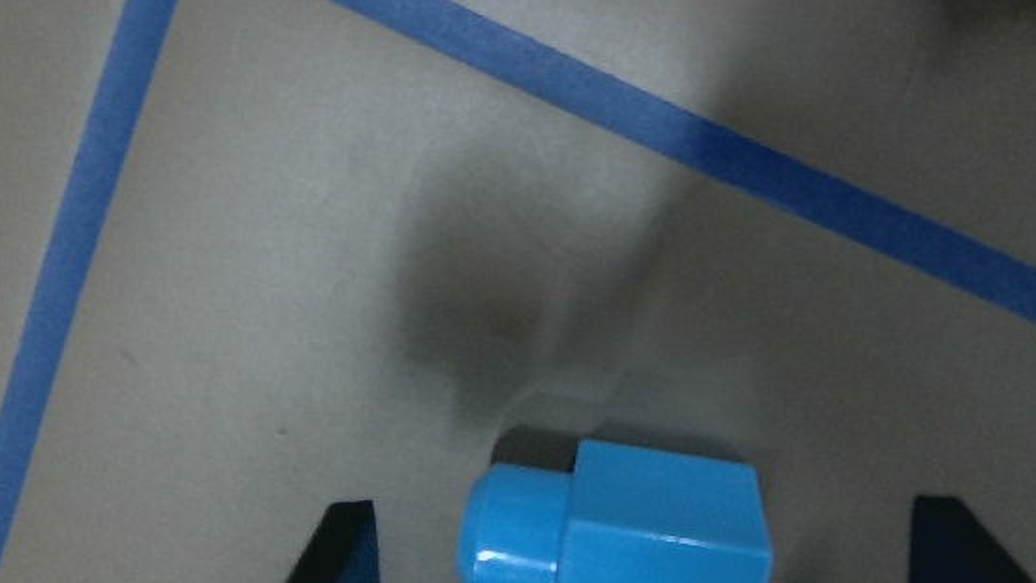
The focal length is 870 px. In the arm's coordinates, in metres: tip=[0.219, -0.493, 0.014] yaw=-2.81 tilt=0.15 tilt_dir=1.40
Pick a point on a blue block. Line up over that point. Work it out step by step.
Blue block: pixel (643, 546)
Where the gripper would land: (647, 509)
Offset right in the image ≈ -0.001 m
Offset up in the image ≈ 0.006 m (measured parallel to the ground, though from here the point appears below the landing spot)
Image right, in the arm's axes = (cos(yaw), sin(yaw)) = (cos(-2.81), sin(-2.81)) = (-0.946, -0.326)
Image up, in the arm's axes = (-sin(yaw), cos(yaw)) = (0.326, -0.946)
Move = offset right × image right + offset up × image up = -0.001 × (-0.946, -0.326) + 0.006 × (0.326, -0.946) = (0.003, -0.005) m
Goal = tip + move = (0.219, -0.493) + (0.003, -0.005) = (0.222, -0.498) m
Length of the move = √(0.003² + (-0.005)²) = 0.006 m
Lined up to begin with (within 0.02 m)? 0.006 < 0.02, so yes
